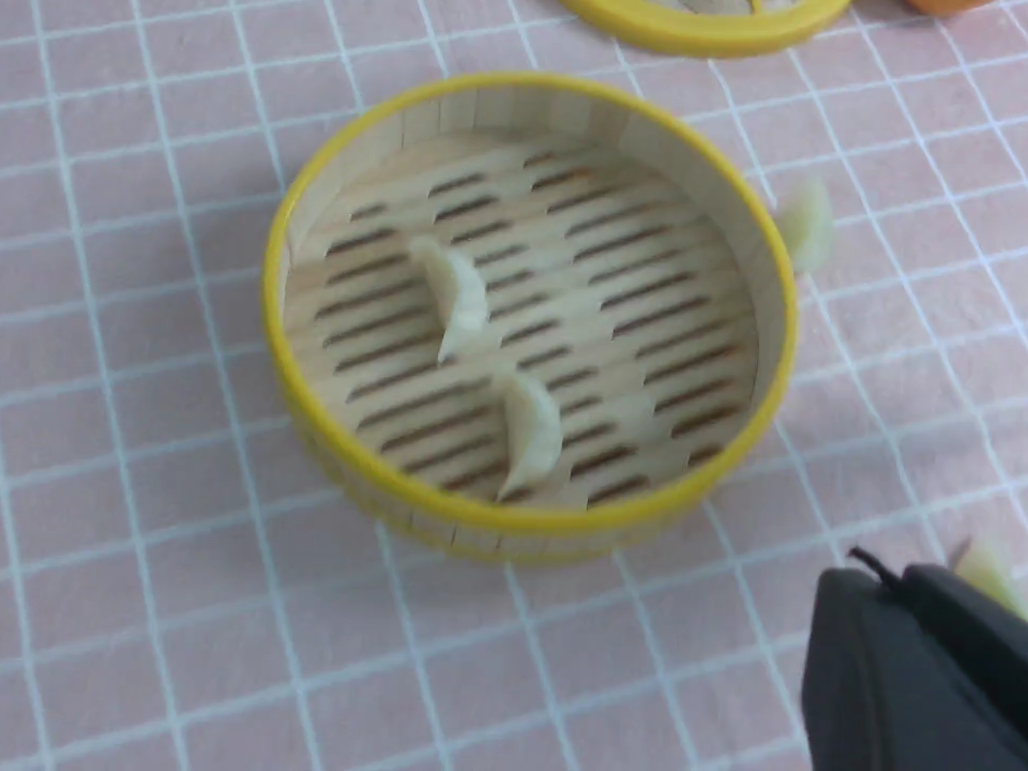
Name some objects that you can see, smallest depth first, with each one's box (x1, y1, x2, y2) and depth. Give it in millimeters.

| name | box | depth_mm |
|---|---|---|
| white dumpling | [493, 372, 563, 499] | 404 |
| white dumpling | [408, 237, 489, 362] | 420 |
| bamboo steamer basket | [262, 73, 797, 562] | 440 |
| white dumpling | [774, 178, 834, 274] | 489 |

